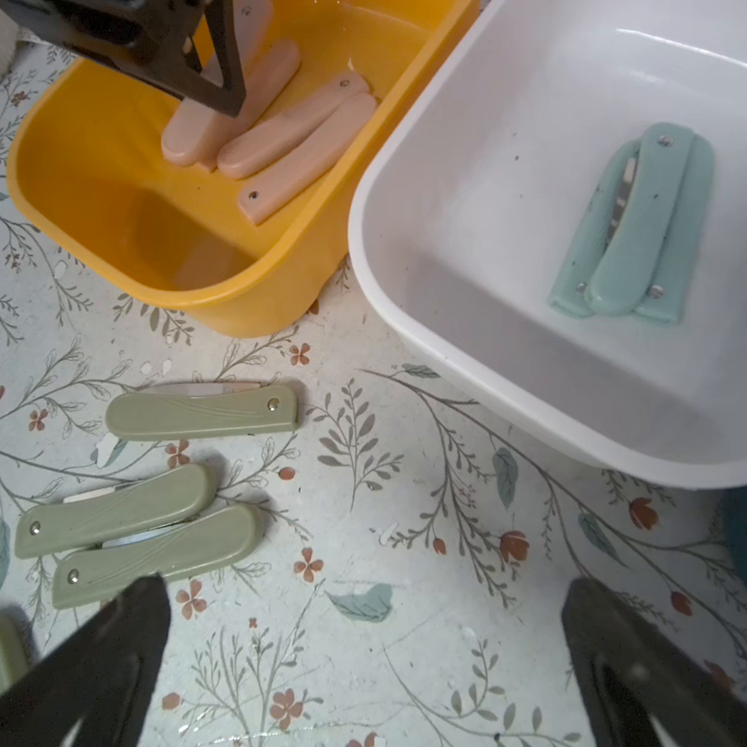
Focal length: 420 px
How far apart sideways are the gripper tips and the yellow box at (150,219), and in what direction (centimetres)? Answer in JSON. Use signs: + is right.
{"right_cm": -14}
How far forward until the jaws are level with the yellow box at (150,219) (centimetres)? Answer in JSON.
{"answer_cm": 21}
